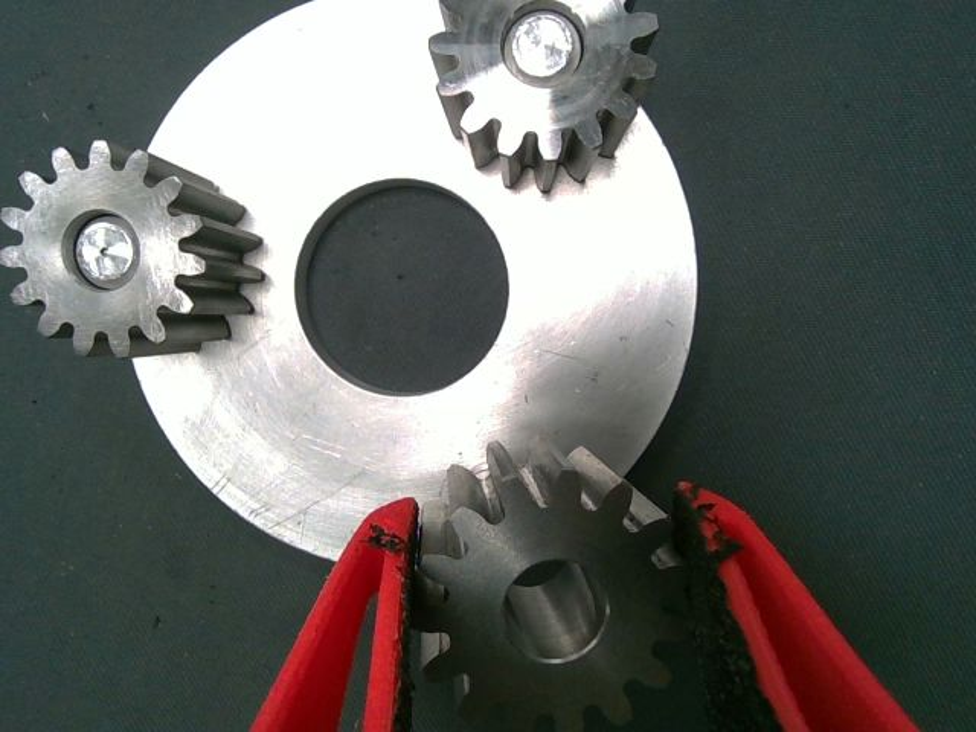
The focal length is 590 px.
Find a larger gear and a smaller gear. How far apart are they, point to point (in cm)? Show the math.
Larger gear: at (568, 580), depth ≈ 9.6 cm
Smaller gear: at (133, 247), depth ≈ 11.2 cm
Difference in the image plane ≈ 10.0 cm
Depth difference = 11.2 - 9.6 = 1.6 cm
Straight-line distance = √(difference in the image plane² + depth difference²) = √(10.0² + 1.6²) = 10.1 cm
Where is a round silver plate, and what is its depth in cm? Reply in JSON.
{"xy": [321, 107], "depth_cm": 13.4}
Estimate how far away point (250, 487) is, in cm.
13.9
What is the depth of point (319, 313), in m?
0.143
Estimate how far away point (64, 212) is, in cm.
11.1
